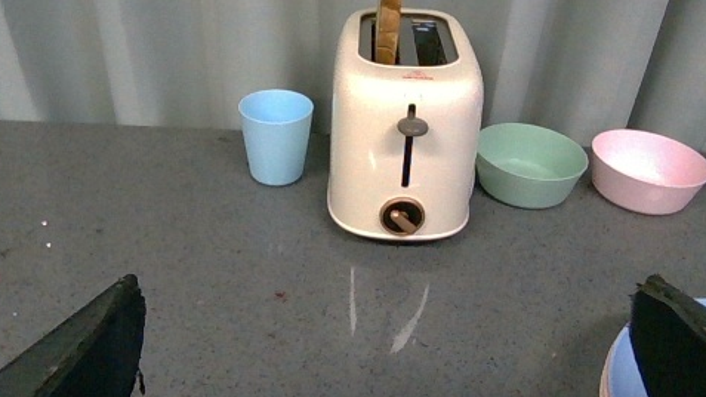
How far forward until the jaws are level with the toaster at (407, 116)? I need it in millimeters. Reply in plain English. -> The along-axis distance from the fingertips to the toaster at (407, 116) works out to 359 mm.
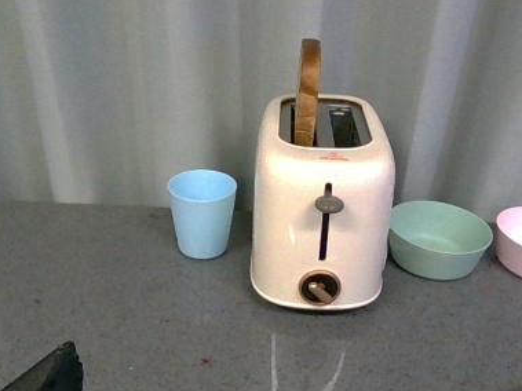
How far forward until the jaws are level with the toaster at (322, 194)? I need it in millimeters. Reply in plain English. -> The along-axis distance from the fingertips to the toaster at (322, 194) works out to 360 mm.
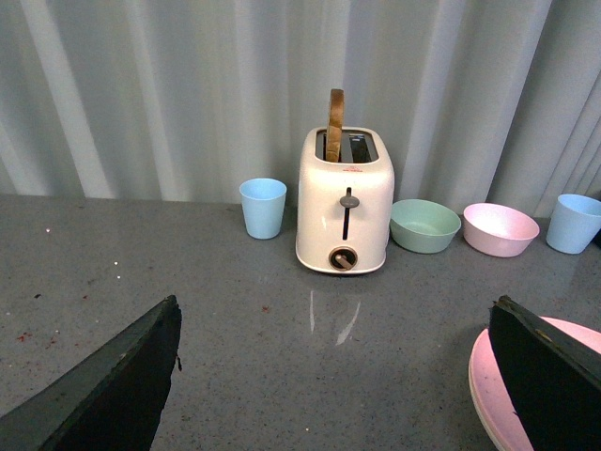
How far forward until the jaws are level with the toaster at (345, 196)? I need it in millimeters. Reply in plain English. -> The along-axis distance from the fingertips to the toaster at (345, 196) works out to 351 mm.
